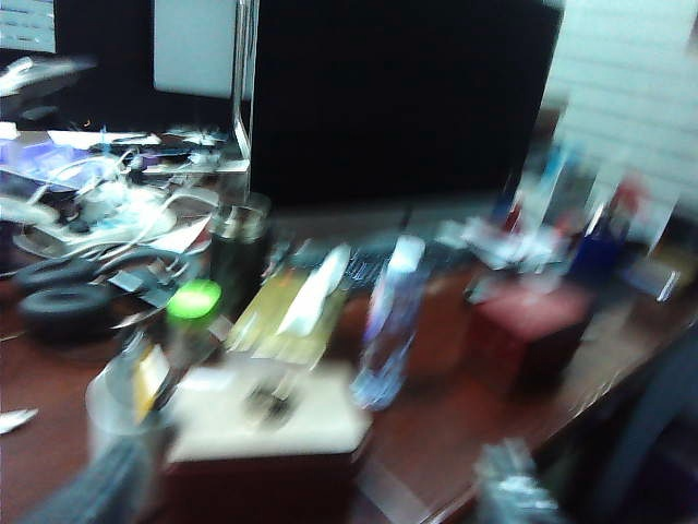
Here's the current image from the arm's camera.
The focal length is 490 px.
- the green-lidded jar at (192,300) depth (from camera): 59.1 cm
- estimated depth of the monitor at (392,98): 79.7 cm
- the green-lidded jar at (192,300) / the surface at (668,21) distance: 137.5 cm
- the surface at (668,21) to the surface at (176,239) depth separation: 37.2 cm
